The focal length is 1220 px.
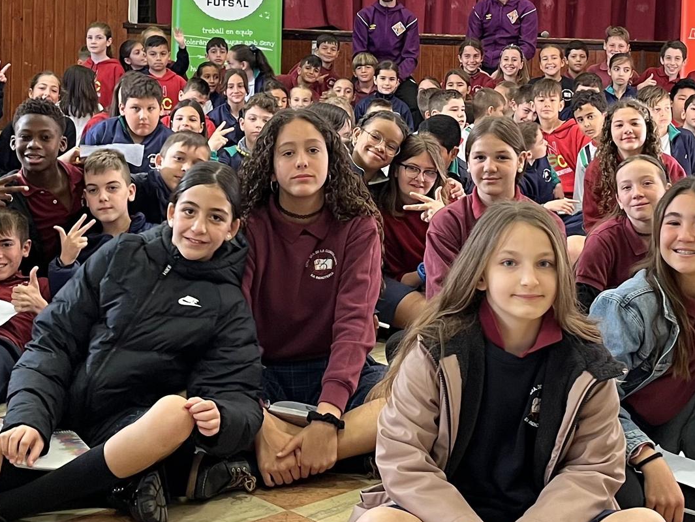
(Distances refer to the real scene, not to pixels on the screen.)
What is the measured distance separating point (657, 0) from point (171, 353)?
853 cm

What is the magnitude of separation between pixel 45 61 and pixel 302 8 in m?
2.20

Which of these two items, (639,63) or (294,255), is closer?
(294,255)

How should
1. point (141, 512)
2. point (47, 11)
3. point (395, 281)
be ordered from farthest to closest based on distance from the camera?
point (47, 11) → point (395, 281) → point (141, 512)

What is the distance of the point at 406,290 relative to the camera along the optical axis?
13.5ft

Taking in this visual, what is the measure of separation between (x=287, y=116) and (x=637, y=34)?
793cm

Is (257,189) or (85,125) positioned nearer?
(257,189)

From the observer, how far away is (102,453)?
2.63 metres

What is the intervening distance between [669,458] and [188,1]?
23.0 feet

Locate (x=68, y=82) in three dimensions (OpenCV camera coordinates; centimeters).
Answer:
(-139, -89, 611)

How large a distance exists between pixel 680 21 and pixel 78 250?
22.5ft

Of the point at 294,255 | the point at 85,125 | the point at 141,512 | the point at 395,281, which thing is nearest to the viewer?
the point at 141,512

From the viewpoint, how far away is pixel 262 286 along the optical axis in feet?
10.3

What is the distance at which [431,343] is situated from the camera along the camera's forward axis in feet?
7.11

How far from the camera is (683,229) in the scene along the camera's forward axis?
258 cm

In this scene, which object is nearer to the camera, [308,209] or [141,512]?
[141,512]

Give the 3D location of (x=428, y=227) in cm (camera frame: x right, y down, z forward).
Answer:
(26, -11, 395)

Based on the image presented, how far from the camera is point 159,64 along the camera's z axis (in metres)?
7.76

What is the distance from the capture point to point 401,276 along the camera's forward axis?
423 centimetres

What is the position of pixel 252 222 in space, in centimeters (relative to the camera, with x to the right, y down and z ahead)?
(-24, -10, 314)

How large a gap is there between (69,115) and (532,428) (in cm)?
424

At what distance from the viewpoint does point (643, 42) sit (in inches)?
401

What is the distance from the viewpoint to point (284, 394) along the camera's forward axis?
3.20 metres
